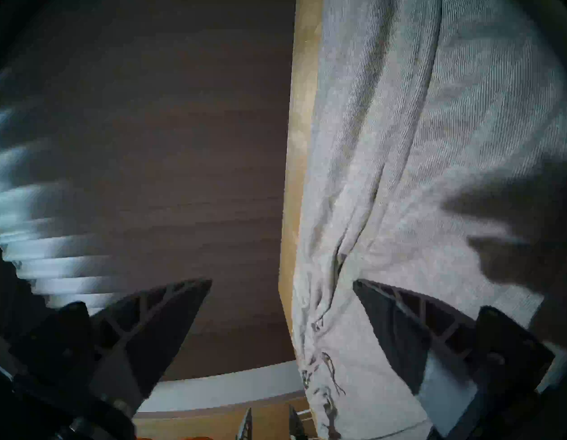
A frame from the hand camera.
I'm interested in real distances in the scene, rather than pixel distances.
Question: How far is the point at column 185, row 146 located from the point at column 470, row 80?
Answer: About 1.044 m.

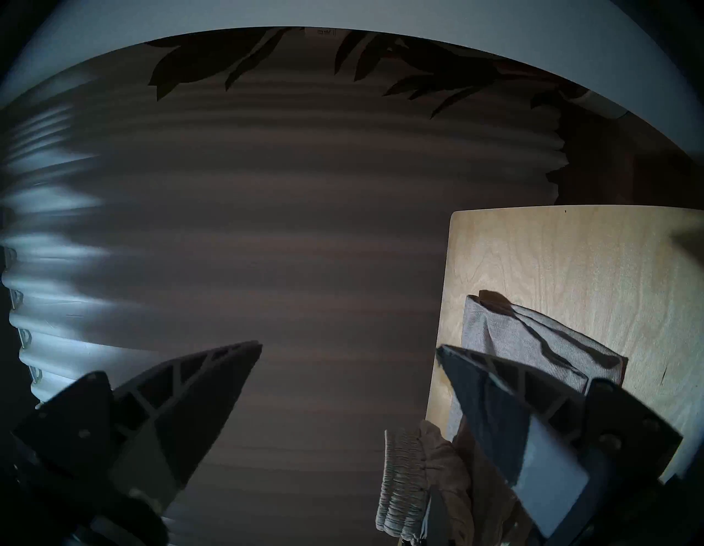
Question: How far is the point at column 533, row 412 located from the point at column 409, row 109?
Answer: About 1.060 m.

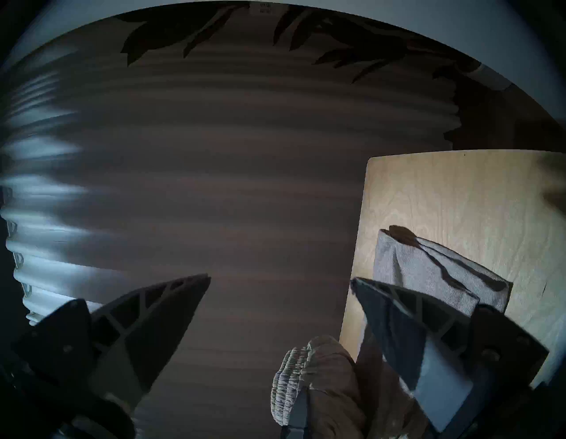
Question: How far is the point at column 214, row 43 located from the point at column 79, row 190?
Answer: About 0.955 m.

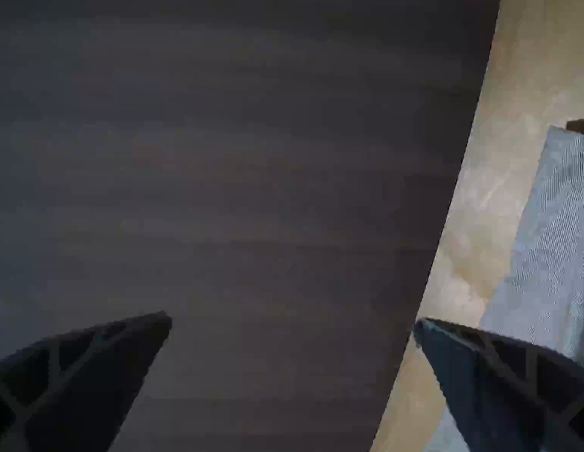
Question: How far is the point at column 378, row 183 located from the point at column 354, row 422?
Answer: About 0.968 m.

